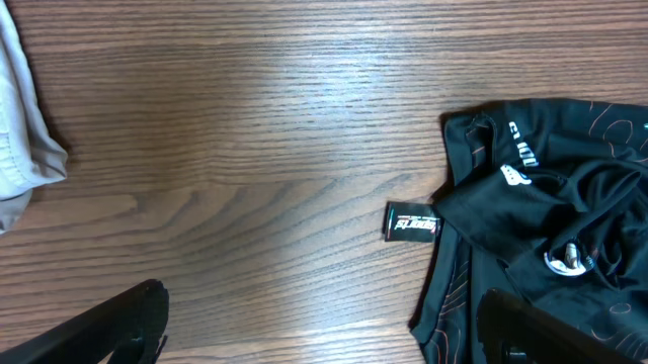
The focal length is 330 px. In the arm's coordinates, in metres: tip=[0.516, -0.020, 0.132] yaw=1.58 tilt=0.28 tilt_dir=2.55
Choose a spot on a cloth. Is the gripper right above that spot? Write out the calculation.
Cloth: at (32, 156)
Where the gripper would land: (291, 187)
Error right in the picture ≈ -0.139 m
Error up in the picture ≈ 0.028 m
Picture right, in the arm's axes = (cos(yaw), sin(yaw)) = (cos(1.58), sin(1.58)) = (-0.009, 1.000)
Picture up, in the arm's axes = (-sin(yaw), cos(yaw)) = (-1.000, -0.009)
Move = error right × picture right + error up × picture up = -0.139 × (-0.009, 1.000) + 0.028 × (-1.000, -0.009) = (-0.027, -0.139) m
Target = tip + move = (0.516, -0.020) + (-0.027, -0.139) = (0.489, -0.159) m
Length of the move = √((-0.027)² + (-0.139)²) = 0.142 m
Lined up (within 0.02 m)? 0.142 ≥ 0.02, so no
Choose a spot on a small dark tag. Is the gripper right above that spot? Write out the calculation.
Small dark tag: at (412, 223)
Where the gripper would land: (291, 187)
Error right in the picture ≈ 0.089 m
Error up in the picture ≈ -0.030 m
Picture right, in the arm's axes = (cos(yaw), sin(yaw)) = (cos(1.58), sin(1.58)) = (-0.009, 1.000)
Picture up, in the arm's axes = (-sin(yaw), cos(yaw)) = (-1.000, -0.009)
Move = error right × picture right + error up × picture up = 0.089 × (-0.009, 1.000) + (-0.030) × (-1.000, -0.009) = (0.029, 0.089) m
Target = tip + move = (0.516, -0.020) + (0.029, 0.089) = (0.545, 0.069) m
Length of the move = √(0.029² + 0.089²) = 0.094 m
Lined up (within 0.02 m)? 0.094 ≥ 0.02, so no
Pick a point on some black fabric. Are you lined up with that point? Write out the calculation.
Black fabric: at (548, 156)
Where the gripper would land: (291, 187)
Error right in the picture ≈ 0.185 m
Error up in the picture ≈ 0.021 m
Picture right, in the arm's axes = (cos(yaw), sin(yaw)) = (cos(1.58), sin(1.58)) = (-0.009, 1.000)
Picture up, in the arm's axes = (-sin(yaw), cos(yaw)) = (-1.000, -0.009)
Move = error right × picture right + error up × picture up = 0.185 × (-0.009, 1.000) + 0.021 × (-1.000, -0.009) = (-0.023, 0.185) m
Target = tip + move = (0.516, -0.020) + (-0.023, 0.185) = (0.493, 0.165) m
Length of the move = √((-0.023)² + 0.185²) = 0.186 m
Lined up (within 0.02 m)? 0.186 ≥ 0.02, so no
